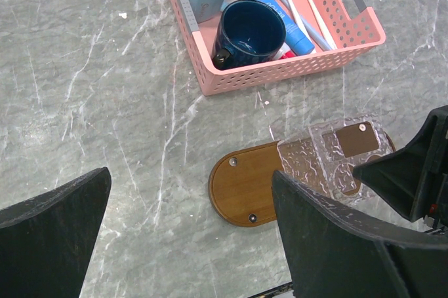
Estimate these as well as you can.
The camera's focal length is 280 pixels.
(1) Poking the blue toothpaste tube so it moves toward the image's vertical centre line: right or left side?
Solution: Right
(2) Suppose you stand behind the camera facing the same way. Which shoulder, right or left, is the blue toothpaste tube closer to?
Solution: Right
